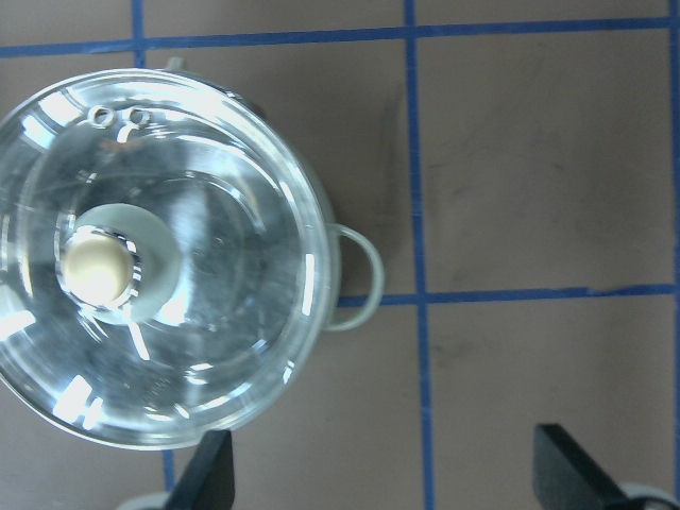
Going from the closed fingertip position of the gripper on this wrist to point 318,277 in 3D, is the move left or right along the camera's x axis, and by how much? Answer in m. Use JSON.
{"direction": "left", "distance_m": 0.030}

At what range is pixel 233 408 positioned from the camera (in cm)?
34.4

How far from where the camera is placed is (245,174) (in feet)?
1.153

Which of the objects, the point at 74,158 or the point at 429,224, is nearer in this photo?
the point at 74,158

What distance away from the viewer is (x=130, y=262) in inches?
11.55

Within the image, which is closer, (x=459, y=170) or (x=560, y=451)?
(x=560, y=451)

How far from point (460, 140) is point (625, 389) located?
287 mm

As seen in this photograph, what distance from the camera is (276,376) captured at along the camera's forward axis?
34.4 centimetres

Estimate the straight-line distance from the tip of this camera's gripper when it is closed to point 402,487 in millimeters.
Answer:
362

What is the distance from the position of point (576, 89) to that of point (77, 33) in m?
0.458

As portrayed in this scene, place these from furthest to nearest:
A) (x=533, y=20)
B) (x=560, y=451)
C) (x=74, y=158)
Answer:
(x=533, y=20)
(x=74, y=158)
(x=560, y=451)

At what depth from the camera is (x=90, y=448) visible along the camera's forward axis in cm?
47.1

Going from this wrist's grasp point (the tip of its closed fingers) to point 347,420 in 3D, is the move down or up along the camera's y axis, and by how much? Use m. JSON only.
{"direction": "down", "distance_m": 0.102}

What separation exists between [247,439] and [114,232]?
0.870ft

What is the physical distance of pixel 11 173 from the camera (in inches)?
13.94

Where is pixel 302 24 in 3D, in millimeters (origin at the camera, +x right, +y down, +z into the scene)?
(-40, -205, 443)

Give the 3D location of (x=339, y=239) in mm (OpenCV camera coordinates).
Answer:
(-7, -11, 457)

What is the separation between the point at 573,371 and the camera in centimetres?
47.0

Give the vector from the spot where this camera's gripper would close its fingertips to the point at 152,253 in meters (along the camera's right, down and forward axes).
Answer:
(-0.135, -0.059, 0.154)

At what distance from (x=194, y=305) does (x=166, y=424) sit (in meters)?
0.085

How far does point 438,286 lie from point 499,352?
8.7cm

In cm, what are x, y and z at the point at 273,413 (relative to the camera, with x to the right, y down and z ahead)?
(-7.0, 15.5, 47.0)

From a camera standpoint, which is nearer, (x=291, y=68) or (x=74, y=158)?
(x=74, y=158)

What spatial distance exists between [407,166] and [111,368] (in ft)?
0.974

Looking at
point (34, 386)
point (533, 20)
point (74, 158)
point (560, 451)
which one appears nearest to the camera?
point (560, 451)

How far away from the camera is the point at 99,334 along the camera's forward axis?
0.377 m

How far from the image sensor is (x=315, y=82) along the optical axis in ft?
1.468
